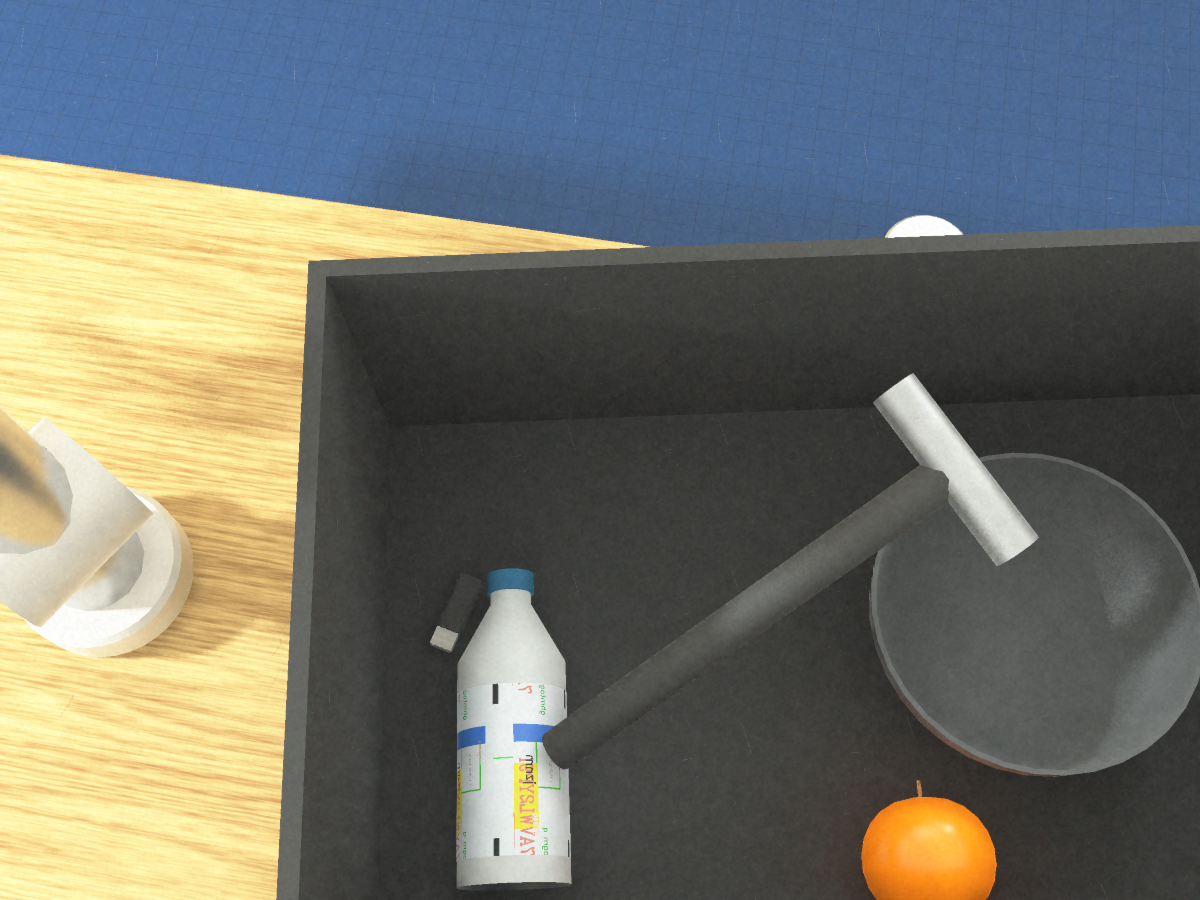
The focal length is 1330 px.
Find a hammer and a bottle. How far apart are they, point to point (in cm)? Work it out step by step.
Hammer: at (815, 567), depth ≈ 73.4 cm
Bottle: at (510, 748), depth ≈ 79.0 cm
Difference across the image ≈ 20.5 cm
Depth difference = 79.0 - 73.4 = 5.6 cm
Total distance = sqrt(difference across the image^2 + depth difference^2) = sqrt(20.5^2 + 5.6^2) = 21.3 cm
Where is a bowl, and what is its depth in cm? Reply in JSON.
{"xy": [1042, 624], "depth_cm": 87.8}
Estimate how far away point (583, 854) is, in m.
0.832
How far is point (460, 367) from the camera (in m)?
0.856
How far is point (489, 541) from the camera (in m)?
0.909
